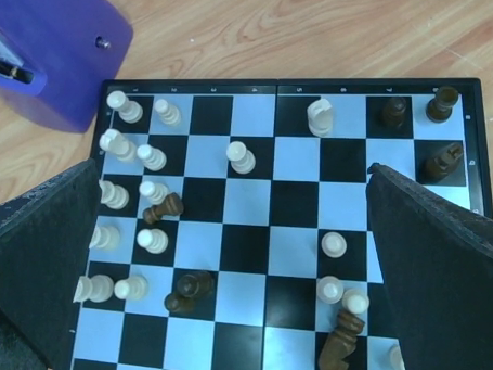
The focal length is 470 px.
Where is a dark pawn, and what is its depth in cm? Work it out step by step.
Pixel: (440, 105)
Opposite edges: (432, 119), (453, 88)
Apparent size = √((453 − 432)² + (119 − 88)²) = 37 px
Actual size ≈ 2.5 cm
Depth = focal length × actual size / apparent size = 470 × 2.5 / 37 = 31.8 cm
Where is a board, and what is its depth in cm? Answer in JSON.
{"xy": [253, 225], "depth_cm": 31.9}
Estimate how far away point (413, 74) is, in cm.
35.0
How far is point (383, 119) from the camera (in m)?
0.326
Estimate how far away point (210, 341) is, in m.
0.300
